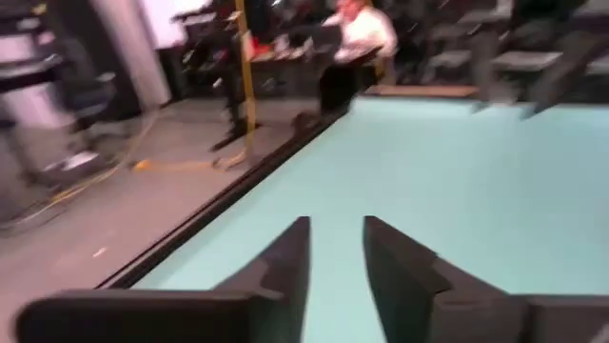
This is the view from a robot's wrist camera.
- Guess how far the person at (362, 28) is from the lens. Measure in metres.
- 2.319 m
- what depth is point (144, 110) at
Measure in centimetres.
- 329.1 cm
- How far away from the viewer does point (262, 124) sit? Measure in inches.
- 128.2 in
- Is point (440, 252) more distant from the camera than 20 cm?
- yep
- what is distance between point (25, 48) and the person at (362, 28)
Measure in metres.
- 2.455 m
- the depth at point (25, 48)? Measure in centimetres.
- 219.5 cm
